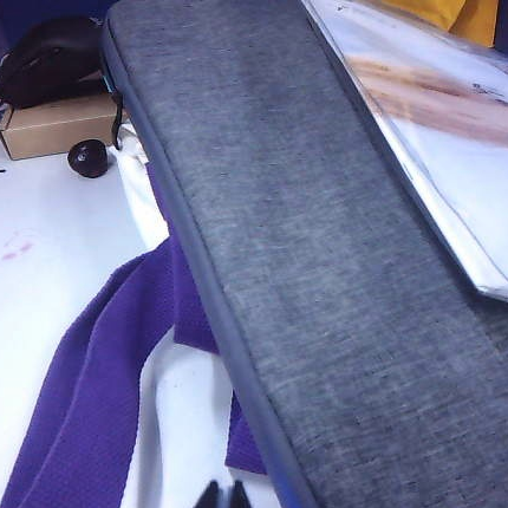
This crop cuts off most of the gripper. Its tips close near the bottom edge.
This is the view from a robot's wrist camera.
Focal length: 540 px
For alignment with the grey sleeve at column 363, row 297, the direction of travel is right.
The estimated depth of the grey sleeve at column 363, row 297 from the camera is 183 millimeters.
